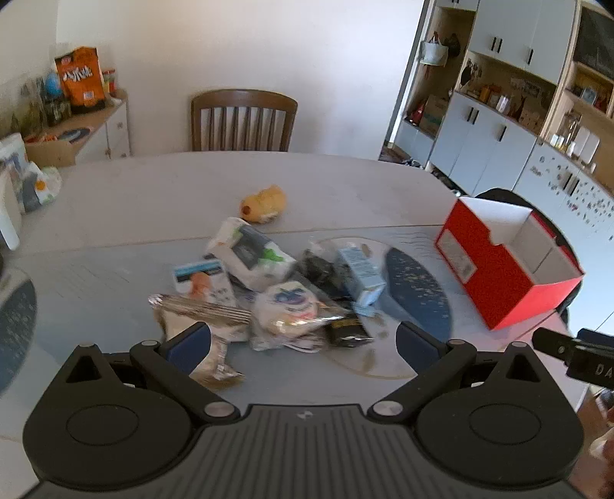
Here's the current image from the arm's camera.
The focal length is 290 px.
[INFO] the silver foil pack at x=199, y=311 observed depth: 10.1 inches
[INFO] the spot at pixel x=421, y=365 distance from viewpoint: 4.1 inches
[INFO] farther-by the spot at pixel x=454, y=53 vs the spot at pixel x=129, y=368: 83.5 inches
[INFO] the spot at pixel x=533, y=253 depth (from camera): 20.0 inches
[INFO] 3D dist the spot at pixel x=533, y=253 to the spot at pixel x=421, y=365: 24.9 inches
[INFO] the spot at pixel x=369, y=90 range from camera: 48.4 inches
